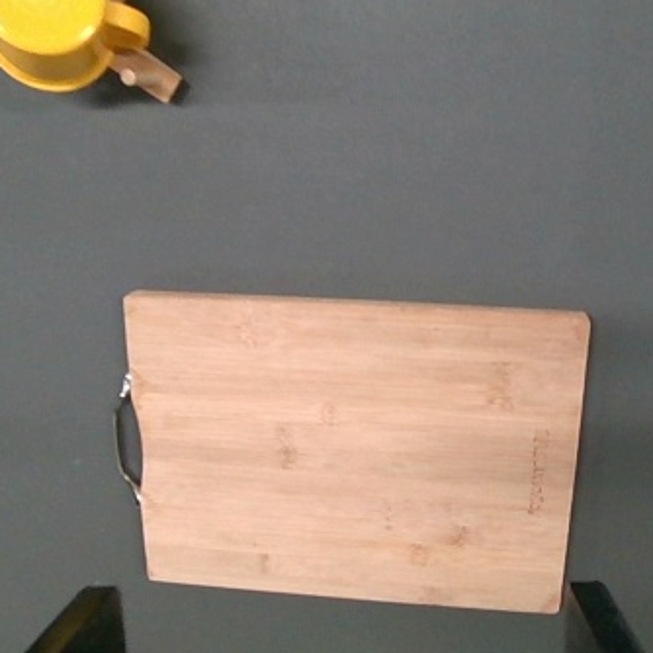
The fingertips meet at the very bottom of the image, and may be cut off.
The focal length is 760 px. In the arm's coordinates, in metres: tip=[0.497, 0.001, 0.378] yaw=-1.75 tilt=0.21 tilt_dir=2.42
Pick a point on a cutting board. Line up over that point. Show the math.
Cutting board: pixel (350, 448)
Spot straight below the gripper: (439, 290)
Error right in the picture ≈ -0.065 m
Error up in the picture ≈ -0.117 m
Picture right, in the arm's axes = (cos(yaw), sin(yaw)) = (cos(-1.75), sin(-1.75)) = (-0.178, -0.984)
Picture up, in the arm's axes = (-sin(yaw), cos(yaw)) = (0.984, -0.178)
Move = error right × picture right + error up × picture up = -0.065 × (-0.178, -0.984) + (-0.117) × (0.984, -0.178) = (-0.104, 0.085) m
Target = tip + move = (0.497, 0.001) + (-0.104, 0.085) = (0.393, 0.086) m
Length of the move = √((-0.104)² + 0.085²) = 0.134 m
Already lined up (within 0.02 m)? 0.134 ≥ 0.02, so no
